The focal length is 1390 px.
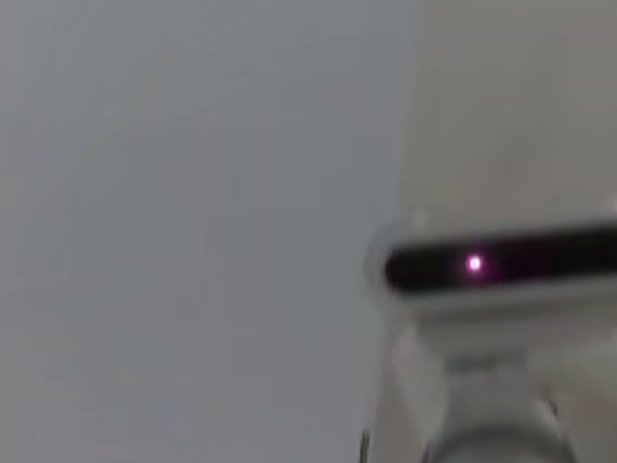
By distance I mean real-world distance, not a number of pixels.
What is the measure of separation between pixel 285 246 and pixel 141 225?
87 mm

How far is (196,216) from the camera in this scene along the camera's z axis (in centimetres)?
81.8

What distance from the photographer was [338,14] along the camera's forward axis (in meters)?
0.806

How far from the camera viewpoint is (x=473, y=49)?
4.412ft

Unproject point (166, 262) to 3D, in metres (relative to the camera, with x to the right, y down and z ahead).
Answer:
(-0.084, 0.018, 0.822)

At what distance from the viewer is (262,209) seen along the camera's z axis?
2.674 feet

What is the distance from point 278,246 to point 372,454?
13.6 cm

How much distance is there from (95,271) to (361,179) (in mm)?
167

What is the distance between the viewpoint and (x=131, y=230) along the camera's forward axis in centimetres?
82.4

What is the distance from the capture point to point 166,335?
0.825m

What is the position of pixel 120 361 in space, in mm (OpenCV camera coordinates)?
(-112, 77, 830)

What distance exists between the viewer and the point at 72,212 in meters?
0.826

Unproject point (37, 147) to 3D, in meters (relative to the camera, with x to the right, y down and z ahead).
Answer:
(-0.160, -0.050, 0.824)

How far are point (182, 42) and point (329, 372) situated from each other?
212mm

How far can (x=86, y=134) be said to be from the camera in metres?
0.821

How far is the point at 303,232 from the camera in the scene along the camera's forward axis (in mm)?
814
